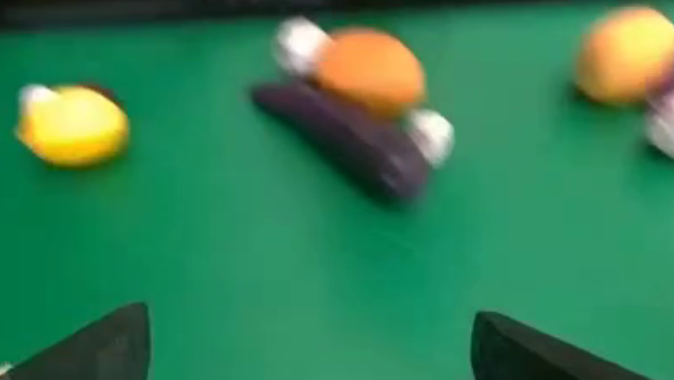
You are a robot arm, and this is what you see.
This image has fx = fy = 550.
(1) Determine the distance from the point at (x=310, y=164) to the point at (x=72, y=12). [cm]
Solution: 30.9 centimetres.
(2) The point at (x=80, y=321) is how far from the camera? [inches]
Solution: 11.7 inches.
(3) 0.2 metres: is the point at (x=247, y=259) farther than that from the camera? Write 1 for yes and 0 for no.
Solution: 1
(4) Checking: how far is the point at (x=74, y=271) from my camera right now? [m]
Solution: 0.320 metres.
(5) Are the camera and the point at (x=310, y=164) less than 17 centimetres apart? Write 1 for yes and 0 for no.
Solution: 0
